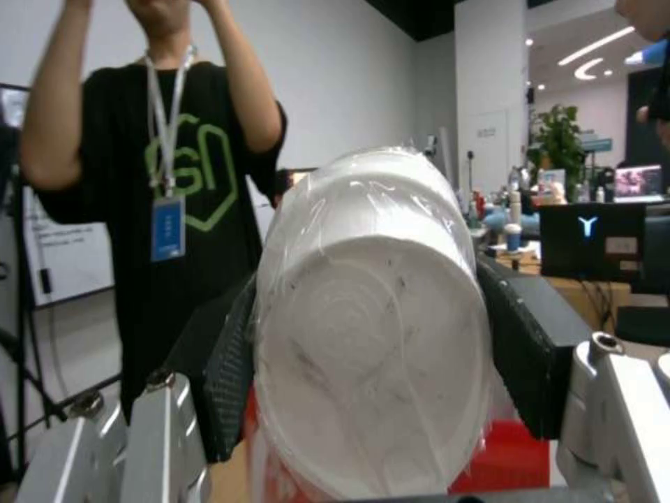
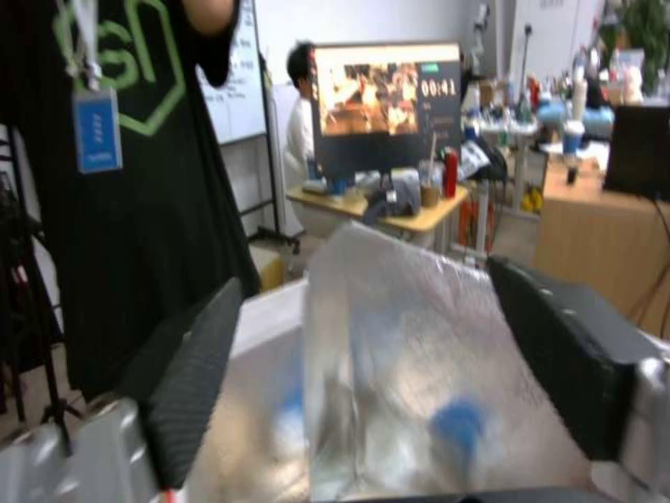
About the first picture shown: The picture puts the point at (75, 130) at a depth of 25.0 in.
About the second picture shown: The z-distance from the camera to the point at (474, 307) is 11.5 in.
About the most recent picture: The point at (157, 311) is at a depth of 26.0 in.
